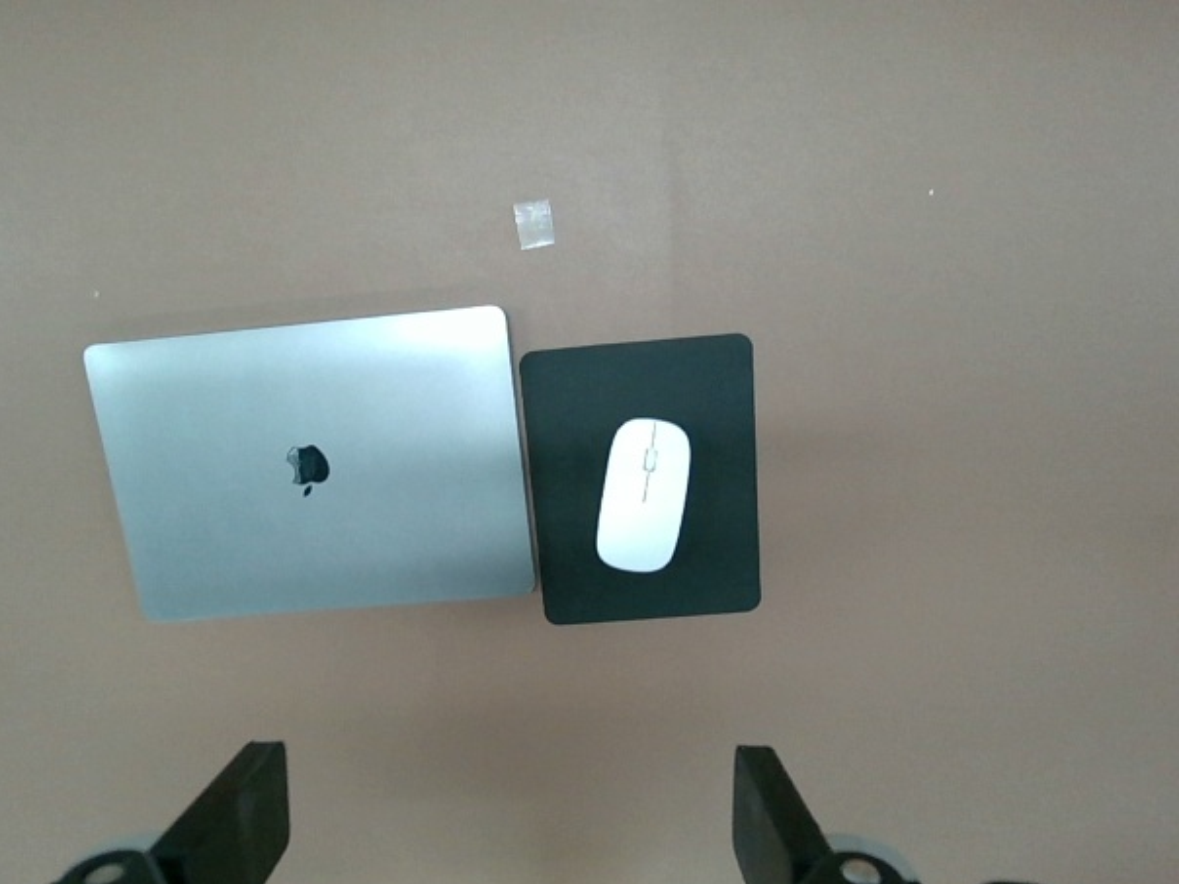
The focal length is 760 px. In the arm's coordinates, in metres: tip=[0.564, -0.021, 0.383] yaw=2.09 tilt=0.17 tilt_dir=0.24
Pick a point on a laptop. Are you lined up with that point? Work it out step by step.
Laptop: pixel (309, 467)
Going straight down, the gripper lands at: (571, 427)
Offset right in the picture ≈ -0.188 m
Offset up in the picture ≈ -0.024 m
Picture right, in the arm's axes = (cos(yaw), sin(yaw)) = (cos(2.09), sin(2.09)) = (-0.496, 0.868)
Picture up, in the arm's axes = (-sin(yaw), cos(yaw)) = (-0.868, -0.496)
Move = offset right · picture right + offset up · picture up = -0.188 · (-0.496, 0.868) + (-0.024) · (-0.868, -0.496) = (0.114, -0.151) m
Goal = tip + move = (0.564, -0.021) + (0.114, -0.151) = (0.678, -0.172) m
Length of the move = √(0.114² + (-0.151)²) = 0.189 m
Lined up (within 0.02 m)? 0.189 ≥ 0.02, so no
